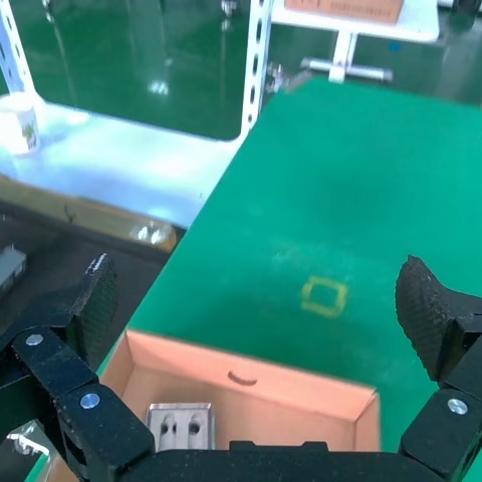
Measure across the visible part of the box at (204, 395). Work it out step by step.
Actual size ≈ 19.9 cm
Opposite edges: (104, 371), (379, 438)
Apparent size = √((379 - 104)² + (438 - 371)²) = 283 px
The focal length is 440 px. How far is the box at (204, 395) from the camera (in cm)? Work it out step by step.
Depth = focal length · actual size / apparent size = 440 · 19.9 / 283 = 30.9 cm
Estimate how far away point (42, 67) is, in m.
2.405
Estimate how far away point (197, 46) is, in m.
2.668
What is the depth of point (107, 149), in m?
0.760
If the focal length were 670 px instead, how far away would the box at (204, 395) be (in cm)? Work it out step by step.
Depth = focal length · actual size / apparent size = 670 · 19.9 / 283 = 47.1 cm
